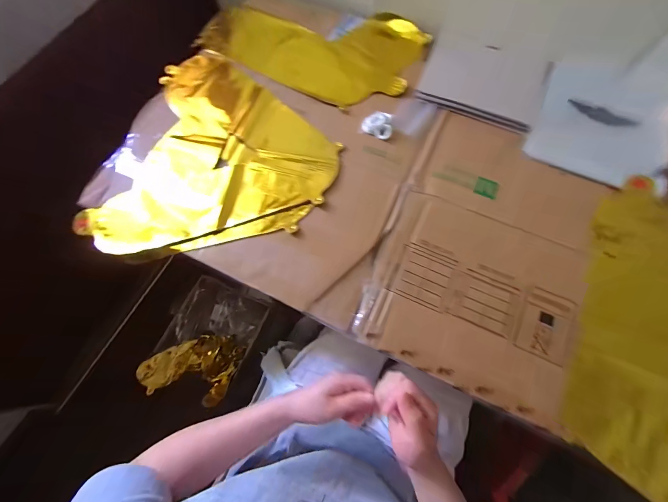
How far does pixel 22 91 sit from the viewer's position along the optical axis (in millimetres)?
653

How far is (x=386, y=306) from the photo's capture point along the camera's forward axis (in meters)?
0.42

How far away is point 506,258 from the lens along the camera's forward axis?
44.1 centimetres

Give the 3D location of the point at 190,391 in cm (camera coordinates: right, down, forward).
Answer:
(-37.7, 36.7, 77.9)

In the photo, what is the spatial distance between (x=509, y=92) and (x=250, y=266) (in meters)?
0.58

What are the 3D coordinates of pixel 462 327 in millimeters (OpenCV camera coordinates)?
(175, 105, 405)

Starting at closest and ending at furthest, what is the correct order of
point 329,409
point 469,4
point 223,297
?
1. point 329,409
2. point 469,4
3. point 223,297

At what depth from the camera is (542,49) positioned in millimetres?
531

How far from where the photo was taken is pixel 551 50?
1.719ft

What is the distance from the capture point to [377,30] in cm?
59.1

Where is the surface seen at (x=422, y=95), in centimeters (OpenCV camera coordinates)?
(15.8, -27.7, 53.1)

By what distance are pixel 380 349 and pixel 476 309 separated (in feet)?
0.48

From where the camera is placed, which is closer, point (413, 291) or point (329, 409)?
point (329, 409)

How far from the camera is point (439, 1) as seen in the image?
565mm

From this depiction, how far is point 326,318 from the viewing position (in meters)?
0.41

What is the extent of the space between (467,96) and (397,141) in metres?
0.23

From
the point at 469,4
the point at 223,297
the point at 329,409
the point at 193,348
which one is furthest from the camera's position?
the point at 223,297

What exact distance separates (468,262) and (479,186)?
0.417 ft

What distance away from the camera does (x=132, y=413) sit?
2.298ft

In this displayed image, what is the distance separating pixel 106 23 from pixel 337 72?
65.2 cm

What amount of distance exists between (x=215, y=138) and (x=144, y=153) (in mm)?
120

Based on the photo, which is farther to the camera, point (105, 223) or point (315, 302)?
point (105, 223)

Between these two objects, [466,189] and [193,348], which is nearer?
[466,189]
